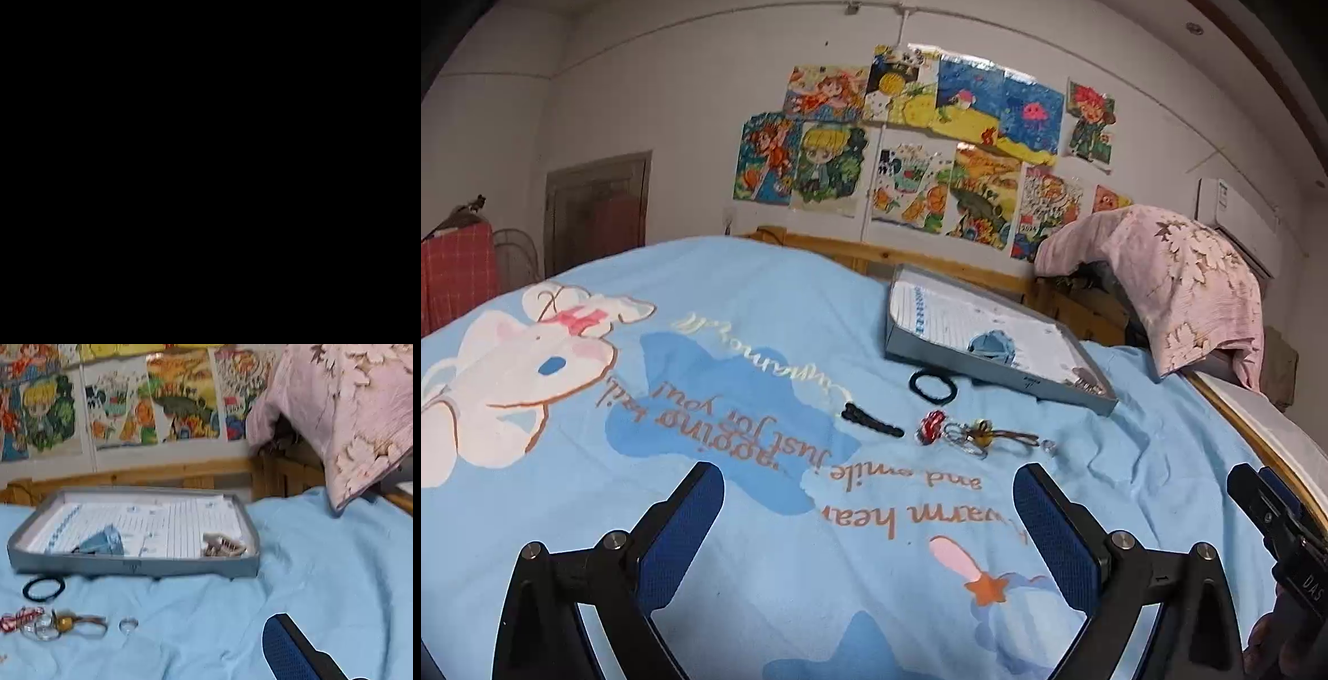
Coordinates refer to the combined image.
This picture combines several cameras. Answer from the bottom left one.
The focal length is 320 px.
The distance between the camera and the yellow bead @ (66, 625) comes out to 315 millimetres.
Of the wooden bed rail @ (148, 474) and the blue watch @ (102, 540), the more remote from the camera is the wooden bed rail.
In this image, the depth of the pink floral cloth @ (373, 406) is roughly 490 millimetres.
